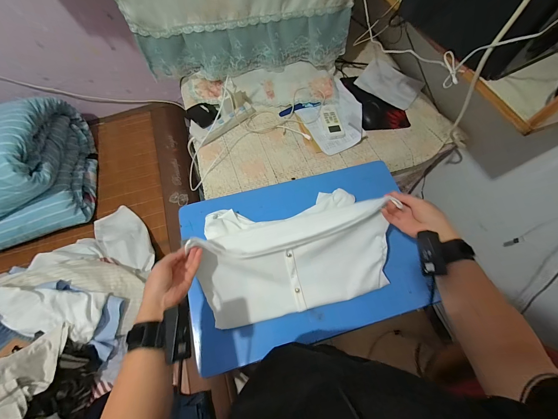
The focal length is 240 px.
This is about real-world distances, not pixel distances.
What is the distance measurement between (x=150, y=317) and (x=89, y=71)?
1.205m

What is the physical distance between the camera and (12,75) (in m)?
0.989

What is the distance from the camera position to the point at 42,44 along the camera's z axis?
37.02 inches

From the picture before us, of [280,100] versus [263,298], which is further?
[280,100]

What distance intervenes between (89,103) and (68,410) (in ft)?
3.995

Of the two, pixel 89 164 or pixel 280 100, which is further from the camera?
pixel 89 164

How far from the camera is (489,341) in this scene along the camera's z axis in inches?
12.26

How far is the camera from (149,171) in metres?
1.126

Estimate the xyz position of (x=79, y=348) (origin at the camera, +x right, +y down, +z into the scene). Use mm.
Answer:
(-532, 371, 652)

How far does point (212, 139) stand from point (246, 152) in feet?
0.370

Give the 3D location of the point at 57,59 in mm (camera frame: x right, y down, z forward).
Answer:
(-901, -608, 992)

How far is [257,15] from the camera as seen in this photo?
0.707m

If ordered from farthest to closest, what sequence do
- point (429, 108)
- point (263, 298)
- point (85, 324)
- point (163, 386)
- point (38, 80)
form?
1. point (38, 80)
2. point (429, 108)
3. point (85, 324)
4. point (263, 298)
5. point (163, 386)

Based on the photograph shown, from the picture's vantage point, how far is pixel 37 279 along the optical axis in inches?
29.77

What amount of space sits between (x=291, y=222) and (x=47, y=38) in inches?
46.93

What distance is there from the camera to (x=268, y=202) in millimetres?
701

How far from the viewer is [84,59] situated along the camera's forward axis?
1017mm

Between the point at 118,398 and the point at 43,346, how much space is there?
0.521 meters

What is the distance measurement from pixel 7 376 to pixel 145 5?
0.960m

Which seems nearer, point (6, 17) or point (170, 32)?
point (170, 32)

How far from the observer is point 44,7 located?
853 millimetres

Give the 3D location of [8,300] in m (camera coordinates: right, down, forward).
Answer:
(-0.698, 0.236, 0.630)

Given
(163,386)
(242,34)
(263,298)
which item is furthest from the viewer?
(242,34)
